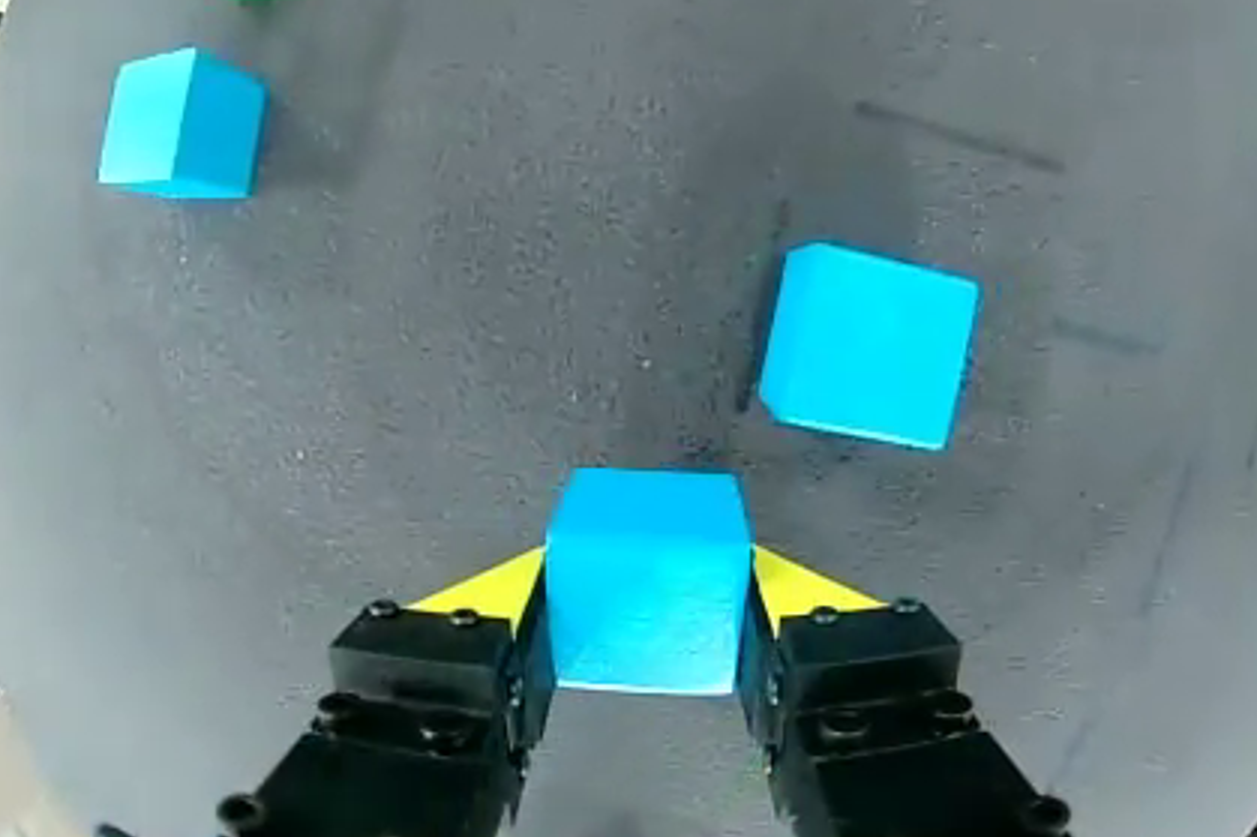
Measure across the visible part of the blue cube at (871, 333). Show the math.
Physical span ≈ 2.9 cm
Opposite edges: (849, 434), (888, 258)
Apparent span = √((888 − 849)² + (434 − 258)²) = 180 px
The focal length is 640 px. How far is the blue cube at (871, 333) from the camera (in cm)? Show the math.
Depth = focal length × physical span / apparent span = 640 × 2.9 / 180 = 10.3 cm
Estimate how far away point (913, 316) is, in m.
0.10
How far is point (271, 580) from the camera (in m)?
0.13
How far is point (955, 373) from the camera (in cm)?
9.8
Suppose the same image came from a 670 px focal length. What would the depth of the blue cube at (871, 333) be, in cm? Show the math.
Depth = focal length × physical span / apparent span = 670 × 2.9 / 180 = 10.8 cm
